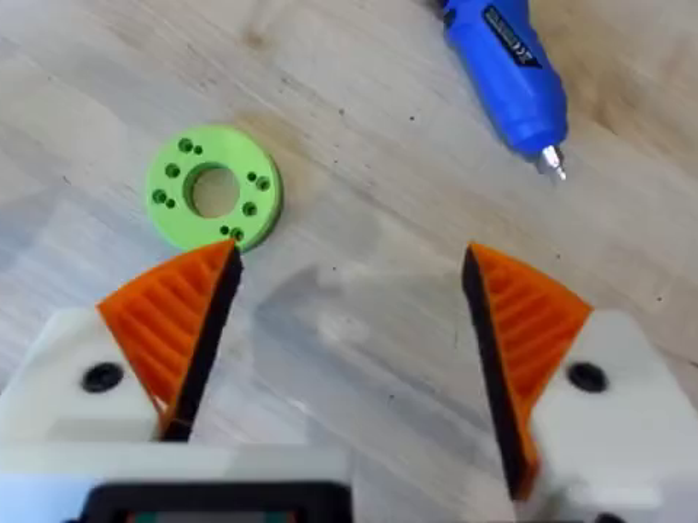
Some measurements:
Q: Using depth, how far is pixel column 298, row 423 from pixel column 407, row 458 (inches)? No need to be exact.
A: 3 inches.
Q: Compute the depth of pixel column 407, row 458 in camera coordinates. In inches, please. No need to be exact.
A: 14 inches.
Q: Calculate the distance from pixel column 70, row 446 to pixel column 637, row 77. In inches, please. No need to be exact.
A: 16 inches.
Q: Can you see whether pixel column 108, row 119 or pixel column 70, row 446 is farther from the camera?
A: Pixel column 108, row 119.
Q: In this picture, how far from the camera is pixel column 298, row 423 (inches)? No need to be exact.
A: 14 inches.
Q: Let me check the distance from pixel column 192, row 53 to pixel column 108, row 119. In inches, please. No need to be exact.
A: 3 inches.
